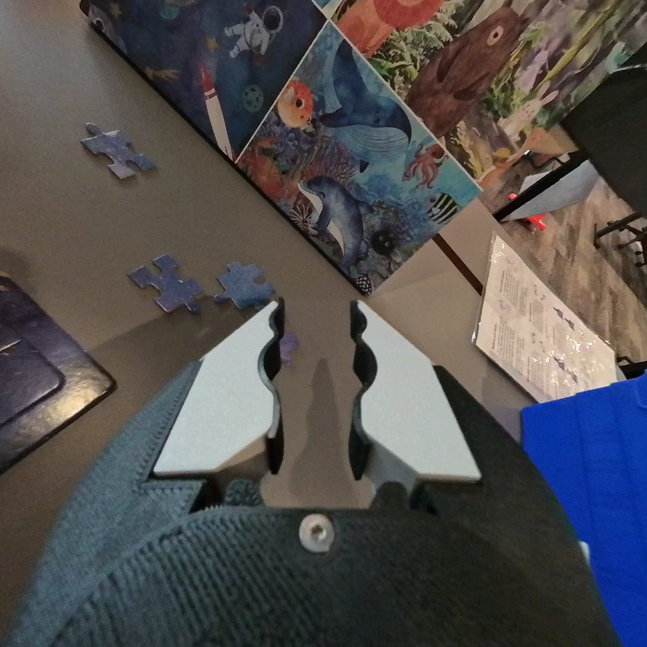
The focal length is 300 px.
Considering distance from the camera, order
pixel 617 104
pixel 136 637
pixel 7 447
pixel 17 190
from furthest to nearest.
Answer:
pixel 617 104 → pixel 17 190 → pixel 7 447 → pixel 136 637

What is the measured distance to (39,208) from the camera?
16.0cm

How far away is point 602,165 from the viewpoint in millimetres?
218

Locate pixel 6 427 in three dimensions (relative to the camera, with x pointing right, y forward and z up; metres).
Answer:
(-0.134, 0.122, -0.044)

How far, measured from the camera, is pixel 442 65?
0.191 m

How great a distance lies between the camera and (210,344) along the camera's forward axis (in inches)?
7.01

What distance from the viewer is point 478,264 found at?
38.0 centimetres

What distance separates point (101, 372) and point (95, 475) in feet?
0.347

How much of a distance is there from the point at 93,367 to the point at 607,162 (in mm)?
352

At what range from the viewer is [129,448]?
66mm

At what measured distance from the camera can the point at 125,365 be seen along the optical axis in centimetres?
15.2

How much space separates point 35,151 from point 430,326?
0.311 metres

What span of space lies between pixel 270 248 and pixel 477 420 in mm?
191

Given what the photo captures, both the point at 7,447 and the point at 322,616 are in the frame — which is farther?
the point at 7,447

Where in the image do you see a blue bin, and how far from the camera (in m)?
(607, 491), 0.211 m

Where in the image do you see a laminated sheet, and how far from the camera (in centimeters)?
(539, 331), 38.9 centimeters

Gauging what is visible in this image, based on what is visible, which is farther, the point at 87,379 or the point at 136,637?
the point at 87,379

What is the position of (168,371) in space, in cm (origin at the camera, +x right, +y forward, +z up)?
(-8.5, 16.1, -2.7)

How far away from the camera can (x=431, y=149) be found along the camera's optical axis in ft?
0.681
